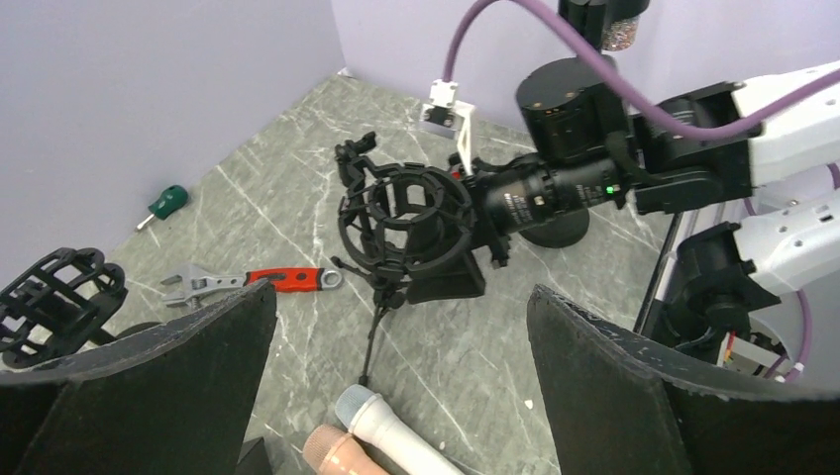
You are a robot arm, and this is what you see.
(1) Compared with the jaws, is the microphone at (368, 418) on the left or the right?
Solution: Left
(2) Suppose you drive the end effector forward by 10cm. Would you still come up short of the microphone at (368, 418)?
Solution: Nope
